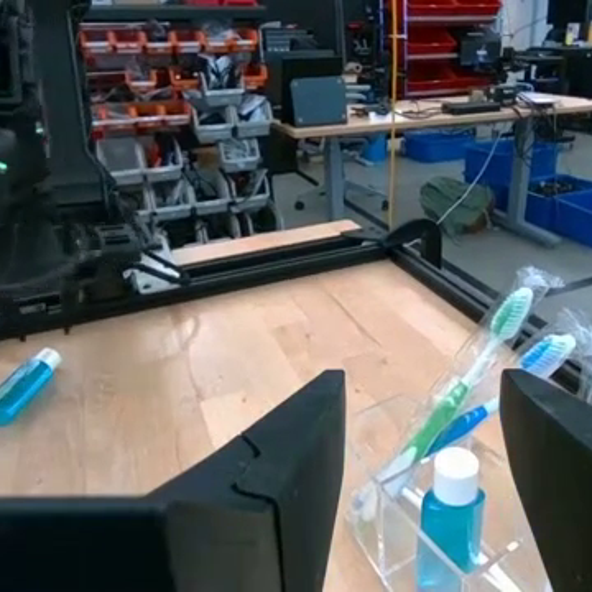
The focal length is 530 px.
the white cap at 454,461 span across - 0.02 m
